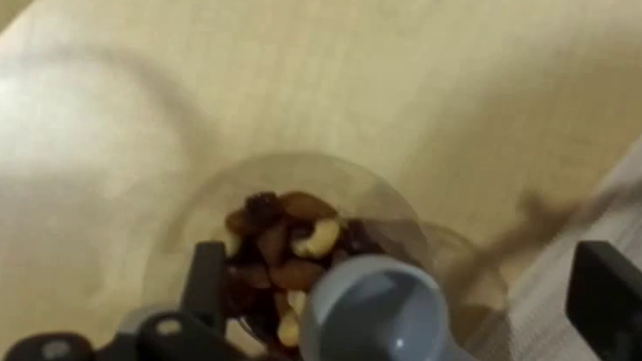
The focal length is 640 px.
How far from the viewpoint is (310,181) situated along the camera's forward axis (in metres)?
0.260

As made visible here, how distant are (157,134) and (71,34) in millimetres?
57

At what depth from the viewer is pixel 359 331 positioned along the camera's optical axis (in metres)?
0.175

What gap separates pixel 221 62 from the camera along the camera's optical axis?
26.5 cm

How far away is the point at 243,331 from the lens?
0.817 ft

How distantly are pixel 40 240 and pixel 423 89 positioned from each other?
17.0 centimetres

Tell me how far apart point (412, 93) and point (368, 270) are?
112 mm

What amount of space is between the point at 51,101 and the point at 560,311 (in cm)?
21.8

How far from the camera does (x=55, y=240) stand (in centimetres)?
25.8

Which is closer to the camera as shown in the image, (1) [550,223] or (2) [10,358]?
(2) [10,358]

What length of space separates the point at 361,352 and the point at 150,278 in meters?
0.115

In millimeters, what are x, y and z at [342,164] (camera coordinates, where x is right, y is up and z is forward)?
(8, 6, 261)

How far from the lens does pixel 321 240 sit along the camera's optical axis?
8.72 inches

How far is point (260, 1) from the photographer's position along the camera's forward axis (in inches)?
10.52

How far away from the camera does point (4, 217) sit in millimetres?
258

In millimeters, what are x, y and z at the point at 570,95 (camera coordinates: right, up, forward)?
(100, 34, 264)

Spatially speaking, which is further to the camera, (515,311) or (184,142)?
(184,142)

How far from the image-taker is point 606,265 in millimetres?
148

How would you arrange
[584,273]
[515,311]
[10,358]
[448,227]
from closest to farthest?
[10,358] < [584,273] < [515,311] < [448,227]

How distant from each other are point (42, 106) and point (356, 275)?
0.545ft

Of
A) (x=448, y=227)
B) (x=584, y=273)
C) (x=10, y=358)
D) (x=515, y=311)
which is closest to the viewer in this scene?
(x=10, y=358)

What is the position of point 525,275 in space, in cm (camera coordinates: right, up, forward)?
(8.0, -3.7, 25.3)

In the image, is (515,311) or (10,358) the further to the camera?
(515,311)
